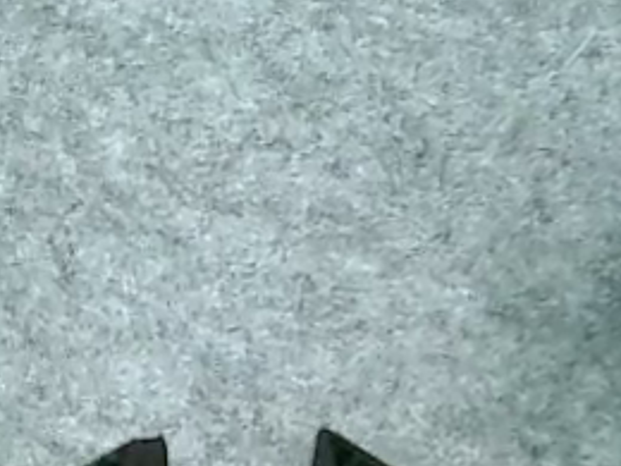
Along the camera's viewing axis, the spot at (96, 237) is 23 cm out.
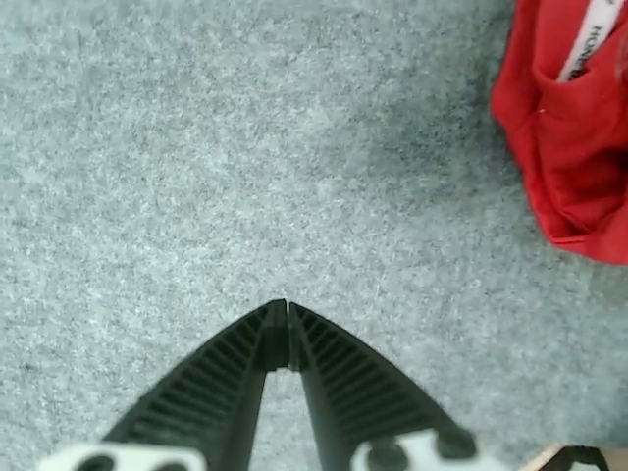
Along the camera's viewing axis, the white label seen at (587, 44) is 14 cm out.
